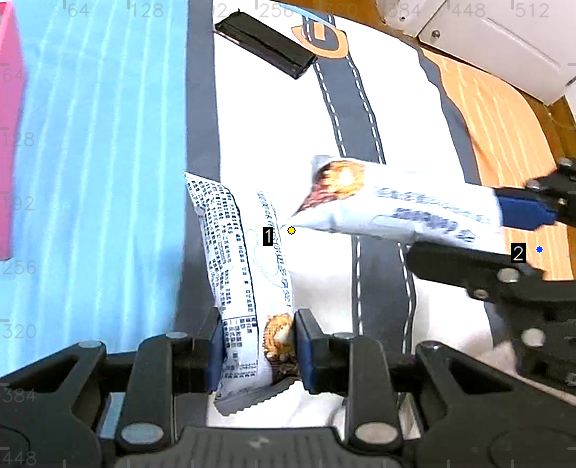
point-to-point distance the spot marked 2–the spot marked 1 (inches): 14
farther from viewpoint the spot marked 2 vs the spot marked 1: spot marked 2
